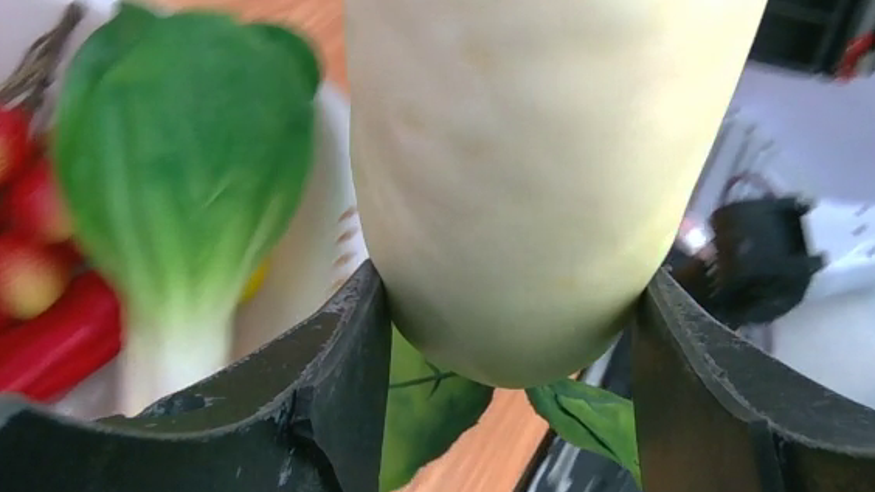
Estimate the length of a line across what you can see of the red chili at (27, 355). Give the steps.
Actual size: about 4.0 cm
Edges: (9, 329), (58, 398)
Size in pixels = sqrt((58 - 9)^2 + (398 - 329)^2) = 85 px
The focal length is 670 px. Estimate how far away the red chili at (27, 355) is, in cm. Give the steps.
Distance = focal length * actual size / size in pixels = 670 * 4.0 / 85 = 31.5 cm
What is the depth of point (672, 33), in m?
0.09
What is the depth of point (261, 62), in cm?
29.6
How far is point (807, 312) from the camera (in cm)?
71.1
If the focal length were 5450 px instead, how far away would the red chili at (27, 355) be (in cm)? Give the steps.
Distance = focal length * actual size / size in pixels = 5450 * 4.0 / 85 = 256.5 cm
